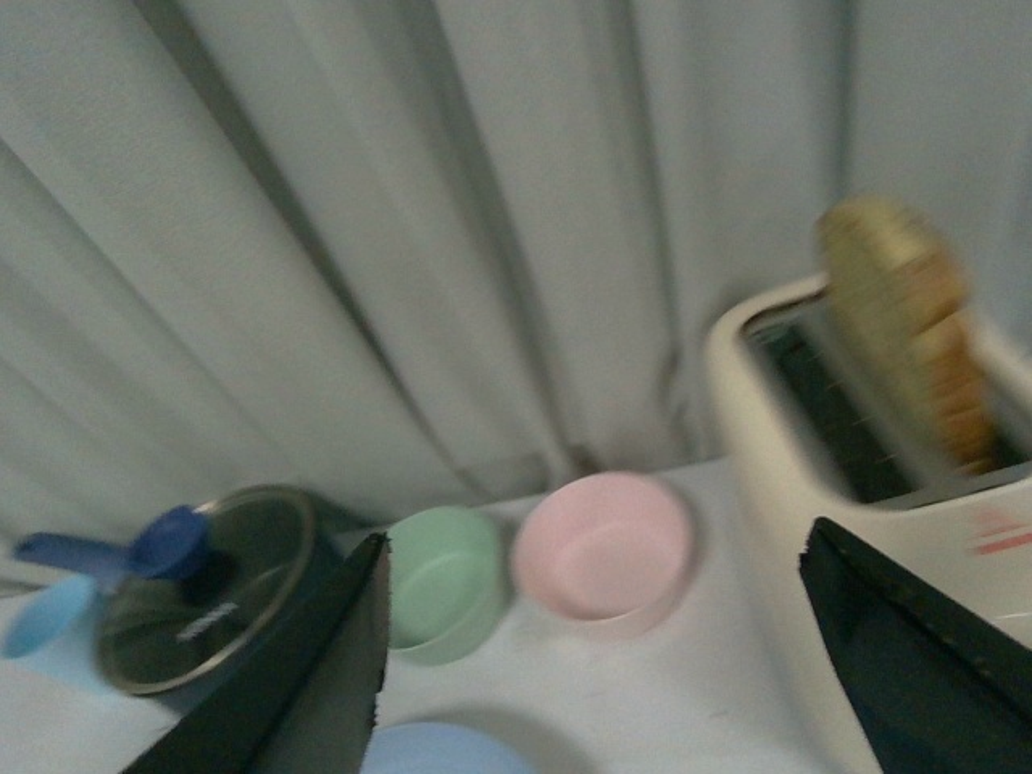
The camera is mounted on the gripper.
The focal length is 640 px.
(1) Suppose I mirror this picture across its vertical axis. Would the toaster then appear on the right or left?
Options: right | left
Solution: left
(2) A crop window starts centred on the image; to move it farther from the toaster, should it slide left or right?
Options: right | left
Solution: left
